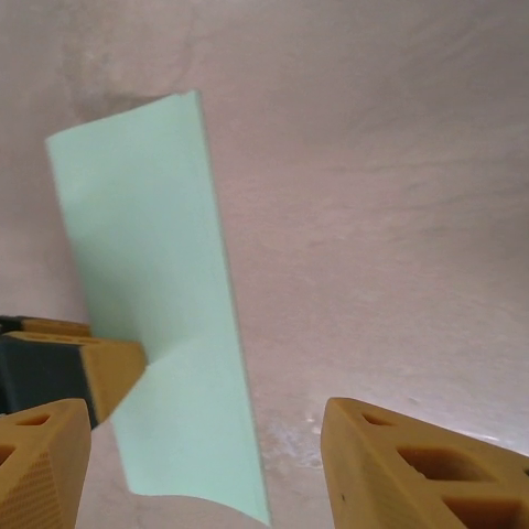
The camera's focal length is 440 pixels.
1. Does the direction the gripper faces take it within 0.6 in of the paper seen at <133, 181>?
Nope.
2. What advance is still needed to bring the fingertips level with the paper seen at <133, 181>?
0.149 m along the approach axis.
